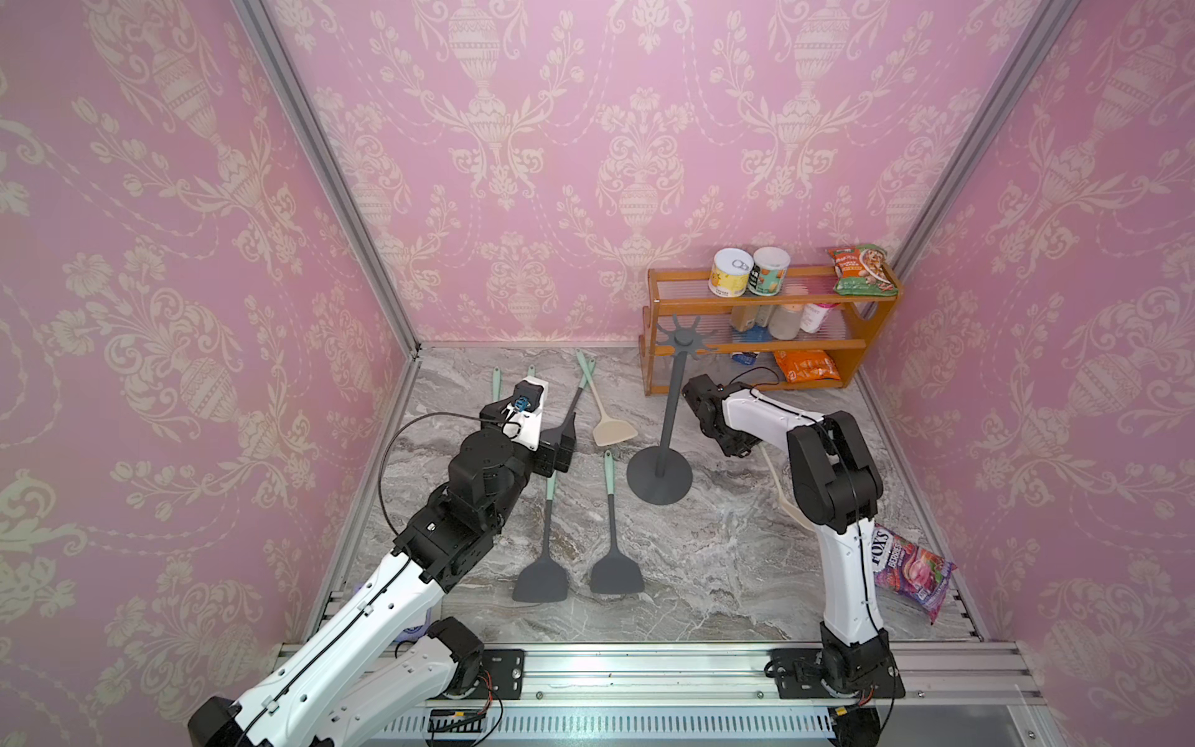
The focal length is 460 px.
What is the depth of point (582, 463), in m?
1.008
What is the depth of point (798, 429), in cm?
60.1
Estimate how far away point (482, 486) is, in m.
0.503
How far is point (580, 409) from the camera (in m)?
1.096
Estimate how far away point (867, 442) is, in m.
1.038
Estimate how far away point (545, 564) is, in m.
0.869
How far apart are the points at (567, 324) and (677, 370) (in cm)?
54.9
